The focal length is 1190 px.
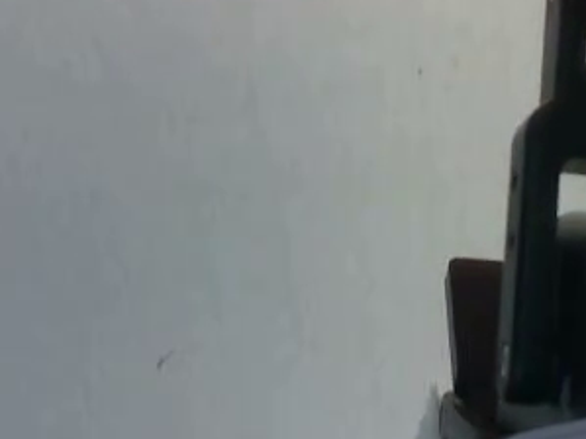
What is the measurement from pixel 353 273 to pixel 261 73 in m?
0.13

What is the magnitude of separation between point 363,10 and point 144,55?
0.10 meters

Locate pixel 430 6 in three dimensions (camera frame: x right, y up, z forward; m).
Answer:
(0.062, 0.096, 0.538)

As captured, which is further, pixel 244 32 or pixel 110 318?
pixel 110 318

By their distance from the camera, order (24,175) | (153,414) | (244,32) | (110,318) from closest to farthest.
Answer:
(244,32) → (24,175) → (110,318) → (153,414)

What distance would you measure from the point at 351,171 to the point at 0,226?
0.17m

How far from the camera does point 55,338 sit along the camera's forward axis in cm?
64.6

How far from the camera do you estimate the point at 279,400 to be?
2.233 ft

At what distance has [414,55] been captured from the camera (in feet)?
1.81

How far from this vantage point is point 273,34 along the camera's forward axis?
544 mm

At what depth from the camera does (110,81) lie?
21.88 inches

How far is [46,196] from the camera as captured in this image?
592 mm

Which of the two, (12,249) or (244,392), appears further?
(244,392)

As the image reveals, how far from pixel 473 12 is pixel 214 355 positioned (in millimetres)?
241

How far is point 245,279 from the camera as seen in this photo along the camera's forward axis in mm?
628

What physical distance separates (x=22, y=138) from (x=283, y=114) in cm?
12.1

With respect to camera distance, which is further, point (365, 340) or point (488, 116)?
point (365, 340)

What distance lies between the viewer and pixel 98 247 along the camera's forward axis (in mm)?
612

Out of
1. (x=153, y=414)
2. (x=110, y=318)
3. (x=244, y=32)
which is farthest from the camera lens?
(x=153, y=414)

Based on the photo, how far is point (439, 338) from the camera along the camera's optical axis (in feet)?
2.15

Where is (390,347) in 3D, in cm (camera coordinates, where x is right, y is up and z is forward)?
(5.4, -7.2, 66.0)

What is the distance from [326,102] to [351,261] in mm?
98

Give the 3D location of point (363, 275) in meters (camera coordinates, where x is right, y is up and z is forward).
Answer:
(0.037, -0.030, 0.629)
